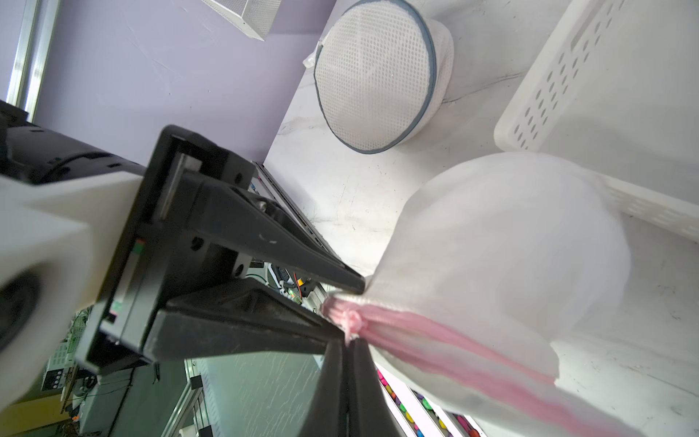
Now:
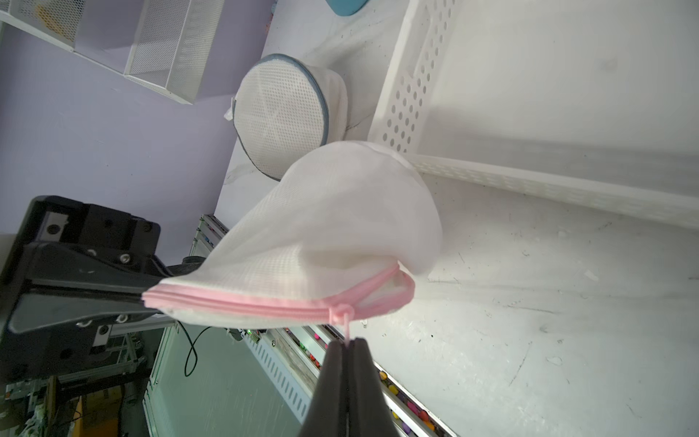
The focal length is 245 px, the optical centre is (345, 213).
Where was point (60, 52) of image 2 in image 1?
out of view
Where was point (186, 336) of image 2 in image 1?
hidden
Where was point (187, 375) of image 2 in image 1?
hidden
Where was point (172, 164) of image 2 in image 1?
[230, 103]
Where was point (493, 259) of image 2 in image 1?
[620, 307]
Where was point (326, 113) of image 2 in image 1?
[433, 81]
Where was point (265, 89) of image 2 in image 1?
[364, 37]
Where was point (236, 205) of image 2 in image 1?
[290, 161]
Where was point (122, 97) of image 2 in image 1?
[191, 19]
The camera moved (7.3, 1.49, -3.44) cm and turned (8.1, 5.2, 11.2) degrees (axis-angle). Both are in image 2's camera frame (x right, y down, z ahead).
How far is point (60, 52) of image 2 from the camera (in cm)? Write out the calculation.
Same point in image 1: out of view, so can't triangulate
Depth ≈ 43.9 cm
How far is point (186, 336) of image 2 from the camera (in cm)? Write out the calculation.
Same point in image 1: hidden, so can't triangulate
Depth ≈ 64.7 cm
